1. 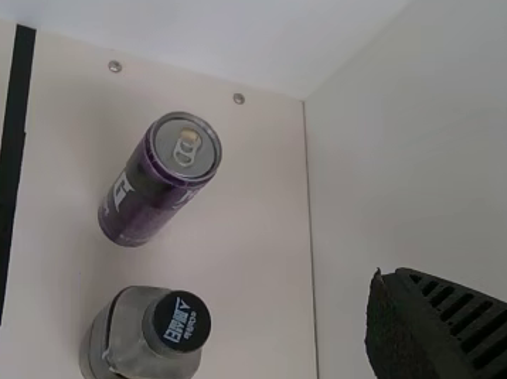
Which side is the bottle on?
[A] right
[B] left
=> B
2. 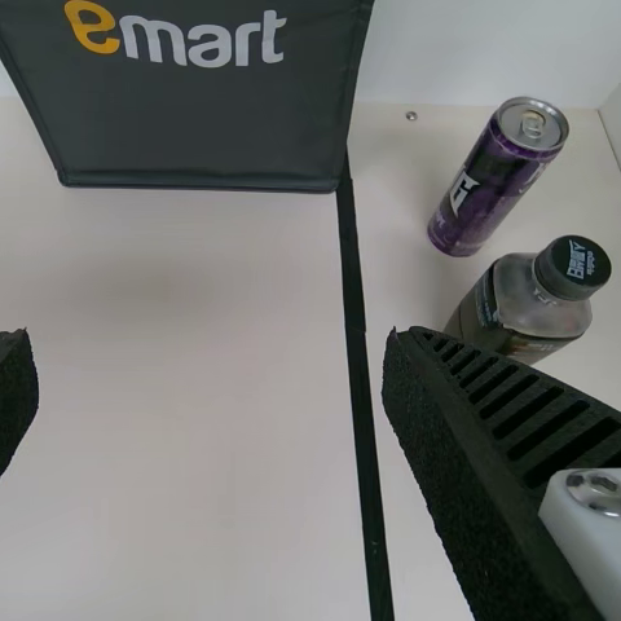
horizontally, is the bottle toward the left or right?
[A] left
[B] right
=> B
